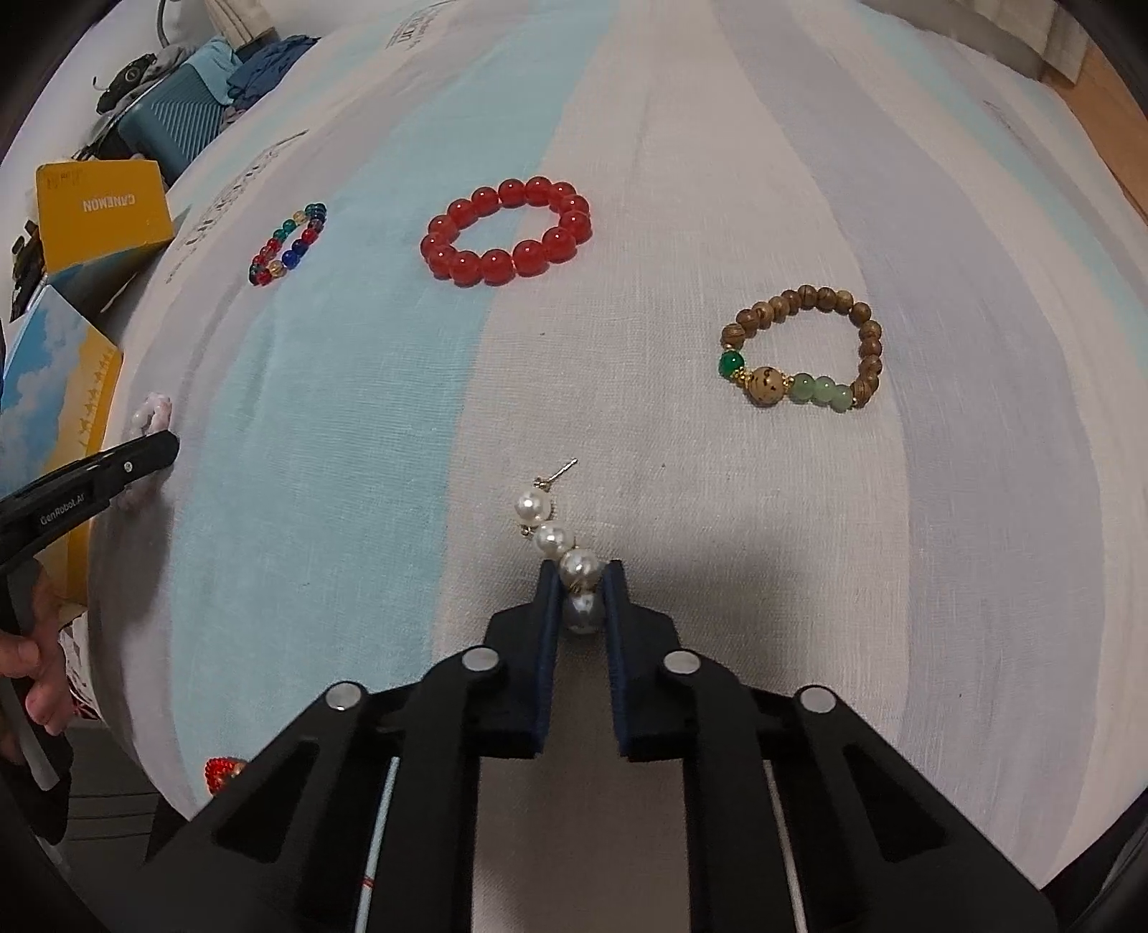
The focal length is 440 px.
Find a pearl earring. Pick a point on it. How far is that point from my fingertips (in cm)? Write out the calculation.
Where the fingertips would meet: pixel (590, 589), depth ~ 12.9 cm
Pearl earring: pixel (580, 568), depth ~ 11.8 cm
Forward = object depth - fingertip depth = 11.8 - 12.9 = -1.1 cm
Right of the fingertips ~ -0.3 cm
Down from the fingertips ~ -0.9 cm
Total distance = sqrt(forward**2 + right**2 + down**2) = sqrt((-1.1)**2 + (-0.3)**2 + (-0.9)**2) = 1.5 cm
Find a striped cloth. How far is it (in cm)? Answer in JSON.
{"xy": [938, 552], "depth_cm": 11.0}
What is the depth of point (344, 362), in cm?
16.0
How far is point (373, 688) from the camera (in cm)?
11.6
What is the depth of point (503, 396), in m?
0.145
